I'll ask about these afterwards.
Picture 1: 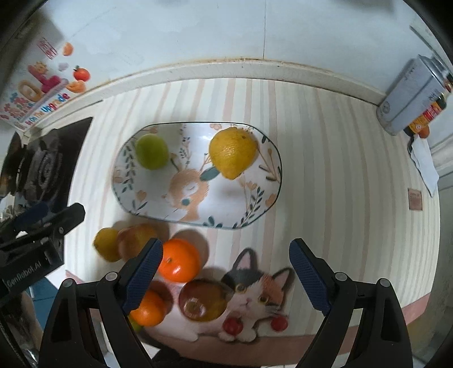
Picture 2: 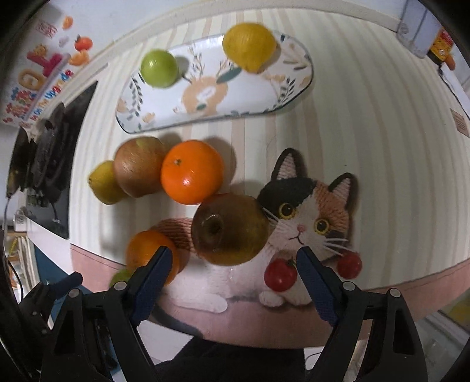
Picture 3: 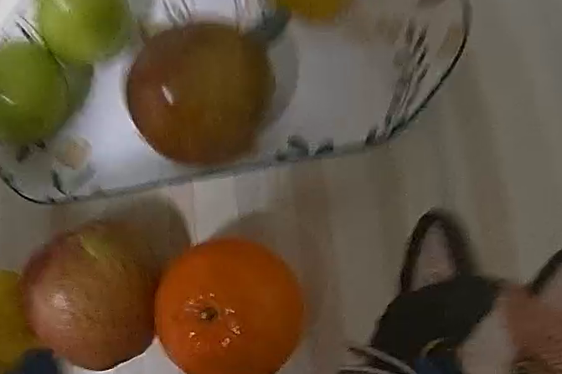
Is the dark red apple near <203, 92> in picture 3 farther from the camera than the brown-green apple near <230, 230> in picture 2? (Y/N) Y
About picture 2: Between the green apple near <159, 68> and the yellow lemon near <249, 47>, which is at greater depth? The green apple
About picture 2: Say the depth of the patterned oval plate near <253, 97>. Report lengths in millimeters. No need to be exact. About 182 millimetres
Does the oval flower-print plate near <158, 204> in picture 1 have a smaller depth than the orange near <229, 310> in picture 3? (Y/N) N
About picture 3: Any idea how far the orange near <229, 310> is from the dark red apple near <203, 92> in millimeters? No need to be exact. About 85 millimetres
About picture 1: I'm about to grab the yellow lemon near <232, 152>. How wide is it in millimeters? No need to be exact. About 66 millimetres
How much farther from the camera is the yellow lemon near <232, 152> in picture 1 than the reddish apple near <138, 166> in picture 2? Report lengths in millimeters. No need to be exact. 54 millimetres
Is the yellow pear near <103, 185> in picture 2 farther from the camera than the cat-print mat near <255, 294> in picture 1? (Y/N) N
